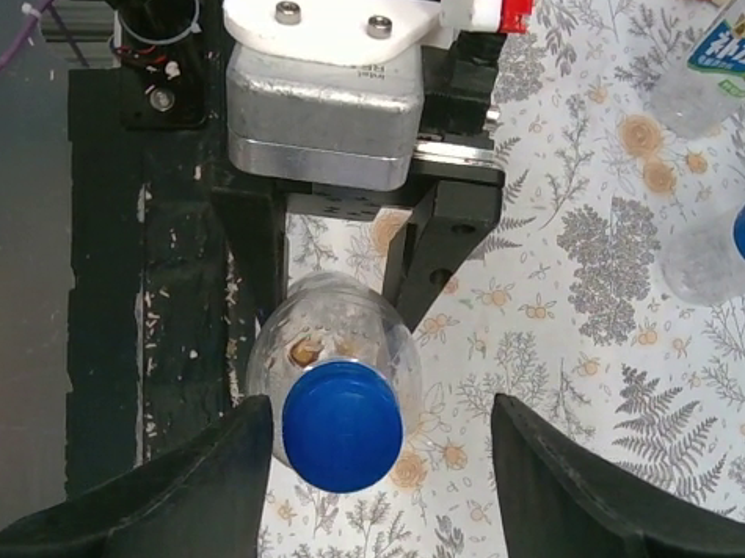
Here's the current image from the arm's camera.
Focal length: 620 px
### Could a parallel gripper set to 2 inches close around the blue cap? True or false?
True

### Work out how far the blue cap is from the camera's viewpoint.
About 6 inches

